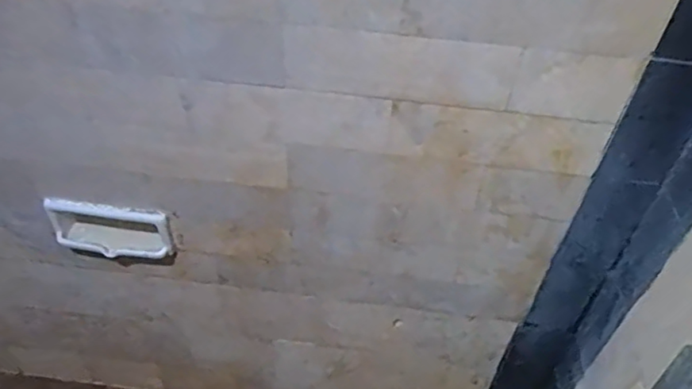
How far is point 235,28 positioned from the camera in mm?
736

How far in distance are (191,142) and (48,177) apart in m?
0.286

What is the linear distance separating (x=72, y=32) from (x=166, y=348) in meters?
0.866

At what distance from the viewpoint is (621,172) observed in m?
0.831

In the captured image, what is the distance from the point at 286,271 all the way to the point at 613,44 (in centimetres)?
67.1

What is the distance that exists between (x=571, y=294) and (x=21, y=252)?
1052mm

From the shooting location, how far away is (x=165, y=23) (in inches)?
29.30

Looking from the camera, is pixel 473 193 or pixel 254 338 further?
pixel 254 338

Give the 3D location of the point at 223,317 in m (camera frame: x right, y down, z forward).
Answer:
(-0.267, 0.269, 1.265)

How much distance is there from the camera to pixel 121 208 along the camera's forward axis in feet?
3.331

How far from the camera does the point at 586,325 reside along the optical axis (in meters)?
1.067

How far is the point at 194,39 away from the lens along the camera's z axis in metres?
0.757

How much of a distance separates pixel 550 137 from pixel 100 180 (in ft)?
2.358

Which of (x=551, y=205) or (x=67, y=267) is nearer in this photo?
(x=551, y=205)

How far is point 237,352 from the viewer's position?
1.375m

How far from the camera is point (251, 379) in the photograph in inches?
57.57

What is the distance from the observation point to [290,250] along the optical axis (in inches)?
40.98

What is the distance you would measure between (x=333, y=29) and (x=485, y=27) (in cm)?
18.4

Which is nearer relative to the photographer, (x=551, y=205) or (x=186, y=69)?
(x=186, y=69)

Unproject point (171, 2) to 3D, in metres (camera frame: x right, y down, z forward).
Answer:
(-0.218, -0.238, 0.722)

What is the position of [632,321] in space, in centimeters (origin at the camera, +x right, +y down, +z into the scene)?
(43.9, 19.5, 88.8)

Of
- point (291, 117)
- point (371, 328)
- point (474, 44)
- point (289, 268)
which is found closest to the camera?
point (474, 44)

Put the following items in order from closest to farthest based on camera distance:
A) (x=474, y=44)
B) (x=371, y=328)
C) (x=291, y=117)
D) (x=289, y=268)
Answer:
(x=474, y=44) < (x=291, y=117) < (x=289, y=268) < (x=371, y=328)
